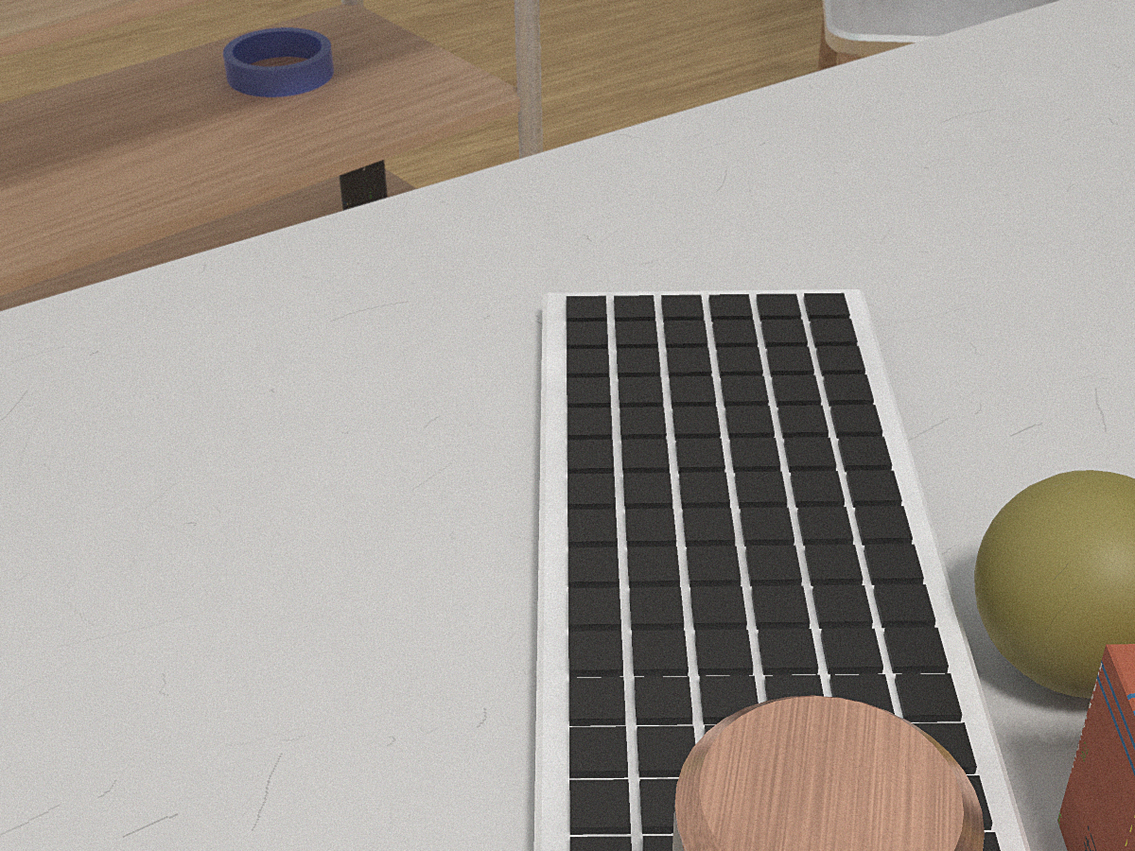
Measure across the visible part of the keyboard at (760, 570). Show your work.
True size ≈ 12.9 cm
Edge pixels: (538, 570), (946, 570)
Size in the image = 946 − 538 = 408 px
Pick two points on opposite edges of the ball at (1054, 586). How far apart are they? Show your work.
True size ≈ 6.2 cm
Edge pixels: (1054, 476), (1054, 690)
Size in the image = 690 − 476 = 214 px
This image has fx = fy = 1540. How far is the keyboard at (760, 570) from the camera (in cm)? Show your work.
Depth = focal length × true size / size in the image = 1540 × 12.9 / 408 = 48.7 cm
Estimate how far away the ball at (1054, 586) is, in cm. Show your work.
Depth = focal length × true size / size in the image = 1540 × 6.2 / 214 = 44.6 cm
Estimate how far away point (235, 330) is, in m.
0.63
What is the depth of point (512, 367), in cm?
60.6
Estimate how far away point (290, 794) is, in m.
0.44
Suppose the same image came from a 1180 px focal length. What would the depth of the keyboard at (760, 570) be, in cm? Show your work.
Depth = focal length × true size / size in the image = 1180 × 12.9 / 408 = 37.3 cm
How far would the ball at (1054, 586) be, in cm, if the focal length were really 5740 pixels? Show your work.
Depth = focal length × true size / size in the image = 5740 × 6.2 / 214 = 166.3 cm
